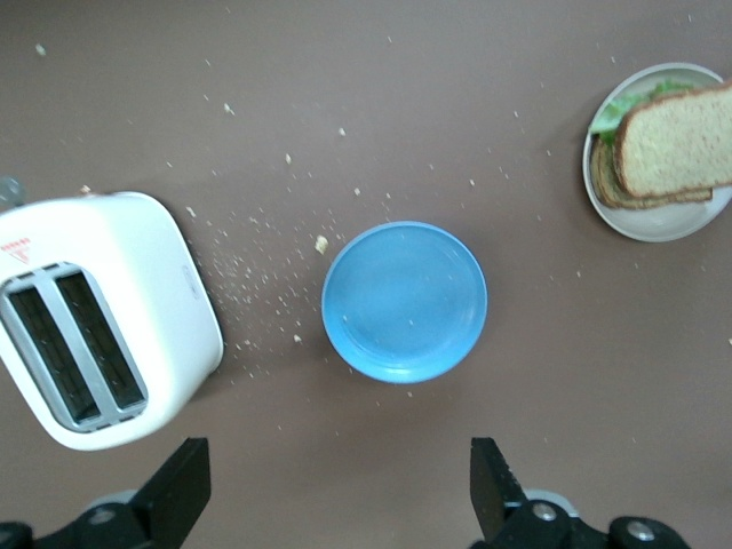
Tell me how far into the scene the white toaster at [98, 318] sits, measured from the camera.
Answer: Roughly 15.2 inches.
Quick check: how far is the white toaster at [98, 318] from the point at [44, 181]?
Answer: Somewhere around 9.0 inches.
What's the difference between how far the point at [38, 142] is and how far the point at [86, 333] is from the camera?
Answer: It's 4.3 inches farther away.
Next: the point at [676, 408] or the point at [635, 122], which is closer to the camera?
Answer: The closer one is the point at [635, 122].
How far apart are the point at [86, 333] and the point at [676, 408] in real space, point to point?
Answer: Close to 28.2 inches.
How far does the point at [185, 49] lie from the point of view of this shot?
Answer: I'd say 19.0 inches.
